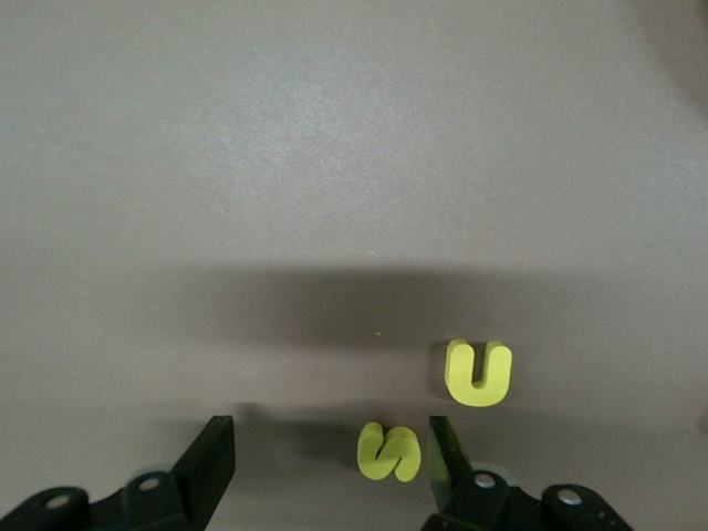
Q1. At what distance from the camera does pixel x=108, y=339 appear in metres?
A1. 0.166

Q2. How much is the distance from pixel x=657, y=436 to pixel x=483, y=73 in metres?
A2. 0.159

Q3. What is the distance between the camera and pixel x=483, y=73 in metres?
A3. 0.156

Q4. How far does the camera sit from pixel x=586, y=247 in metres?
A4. 0.163

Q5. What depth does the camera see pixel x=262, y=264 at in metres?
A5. 0.163

